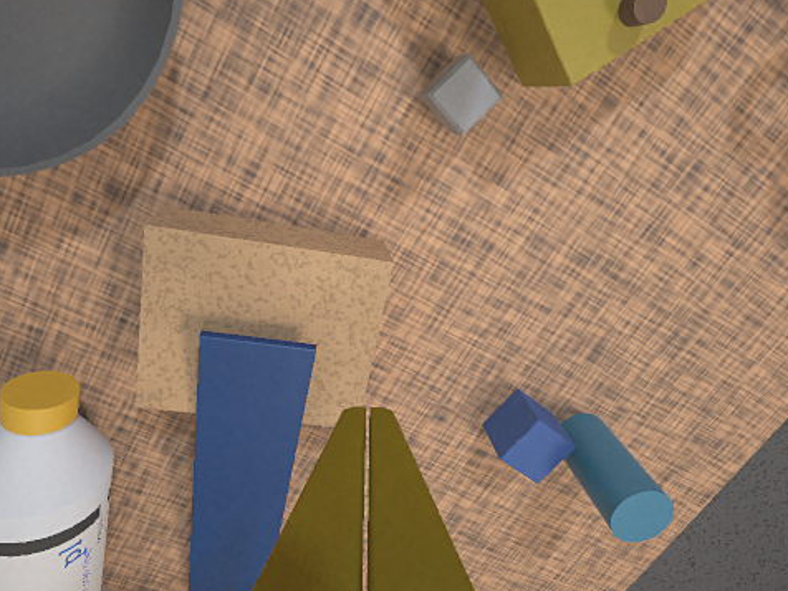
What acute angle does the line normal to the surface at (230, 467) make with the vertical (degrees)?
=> 12
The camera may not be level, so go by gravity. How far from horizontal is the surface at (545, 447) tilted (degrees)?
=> 0
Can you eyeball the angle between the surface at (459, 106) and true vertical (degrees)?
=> 90
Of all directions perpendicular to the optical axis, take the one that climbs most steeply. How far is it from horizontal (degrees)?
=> 24
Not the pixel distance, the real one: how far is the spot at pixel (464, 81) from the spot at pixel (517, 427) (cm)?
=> 17.6
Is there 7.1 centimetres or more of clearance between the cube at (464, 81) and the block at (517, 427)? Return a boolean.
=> true
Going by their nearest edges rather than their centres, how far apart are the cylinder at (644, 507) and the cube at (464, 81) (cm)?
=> 18.2
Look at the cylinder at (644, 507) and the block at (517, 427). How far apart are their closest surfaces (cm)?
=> 1.0
